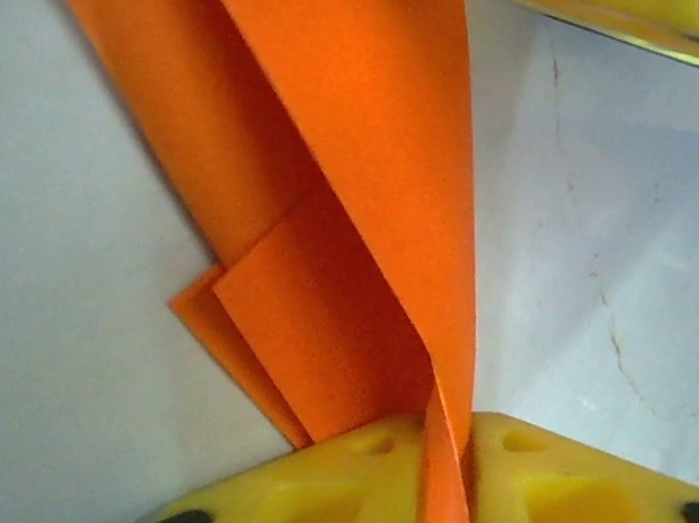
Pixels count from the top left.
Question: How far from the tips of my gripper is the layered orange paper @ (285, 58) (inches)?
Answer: 2.4

